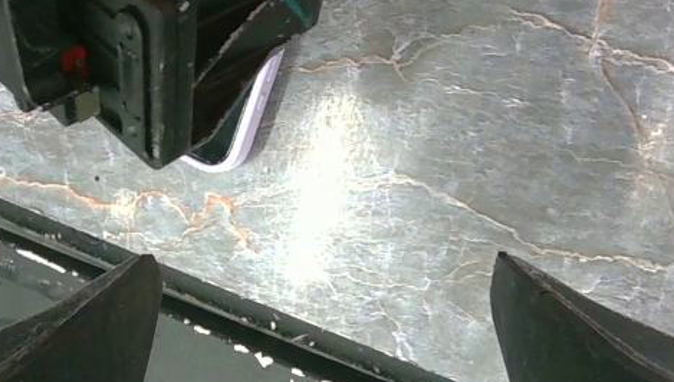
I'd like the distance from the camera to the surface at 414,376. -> The surface at 414,376 sits about 0.257 m away.
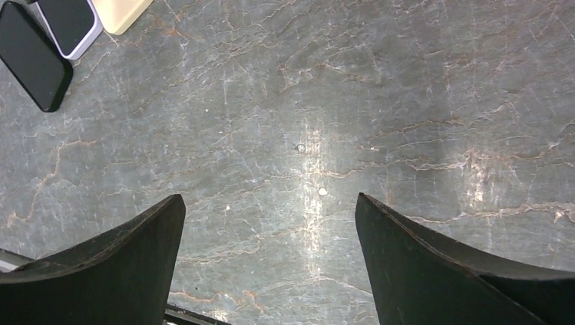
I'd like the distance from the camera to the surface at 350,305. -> The surface at 350,305 sits about 0.283 m away.
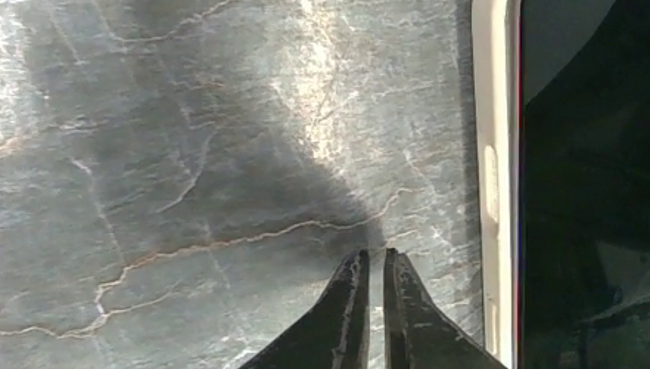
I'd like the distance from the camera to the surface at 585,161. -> The surface at 585,161 sits about 0.143 m away.
